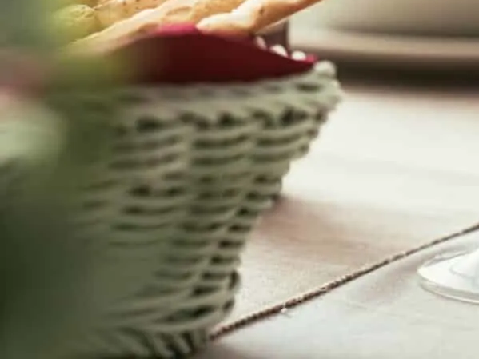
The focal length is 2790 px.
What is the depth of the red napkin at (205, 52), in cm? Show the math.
Edges: (120, 57), (314, 58)
Actual size ≈ 5.0 cm
Size in pixels = √((314 − 120)² + (58 − 57)²) = 194 px
Distance from the camera = focal length × actual size ÷ size in pixels = 2790 × 5.0 ÷ 194 = 71.9 cm
